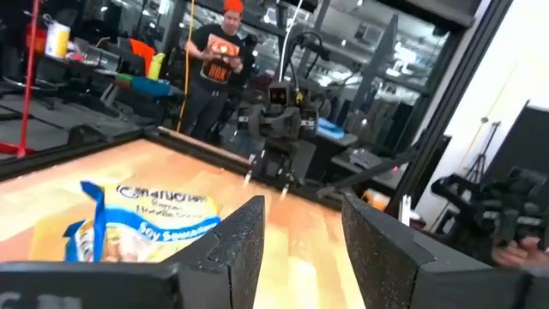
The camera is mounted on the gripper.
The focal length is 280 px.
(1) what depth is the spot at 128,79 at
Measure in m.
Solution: 1.93 m.
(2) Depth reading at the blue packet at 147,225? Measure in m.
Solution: 0.25 m.
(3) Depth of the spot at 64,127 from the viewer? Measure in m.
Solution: 2.88 m.
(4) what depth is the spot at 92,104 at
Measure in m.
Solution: 3.31 m.
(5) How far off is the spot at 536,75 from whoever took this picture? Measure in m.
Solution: 2.57 m.
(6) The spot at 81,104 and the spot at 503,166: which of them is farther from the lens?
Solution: The spot at 81,104.
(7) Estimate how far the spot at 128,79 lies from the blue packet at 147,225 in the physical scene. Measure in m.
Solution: 2.02 m.
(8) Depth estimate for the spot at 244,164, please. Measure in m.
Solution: 0.84 m.
